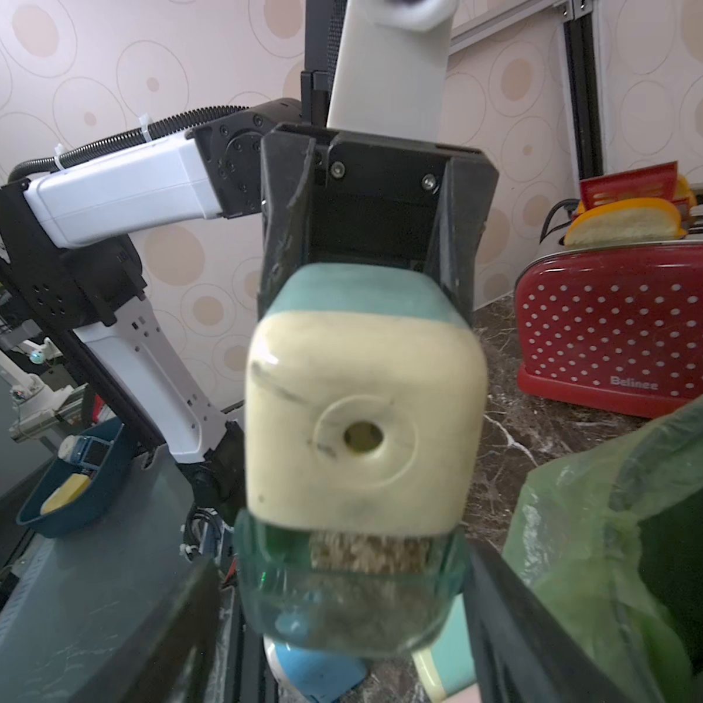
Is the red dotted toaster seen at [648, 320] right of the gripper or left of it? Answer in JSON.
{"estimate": "right"}
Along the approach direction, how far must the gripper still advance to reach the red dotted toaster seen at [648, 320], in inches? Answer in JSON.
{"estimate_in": 11.9}
